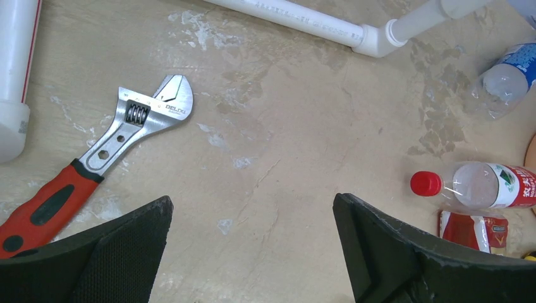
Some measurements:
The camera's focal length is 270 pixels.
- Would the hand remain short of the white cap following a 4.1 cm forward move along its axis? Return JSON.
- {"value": true}
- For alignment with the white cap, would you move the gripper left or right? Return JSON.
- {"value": "left"}
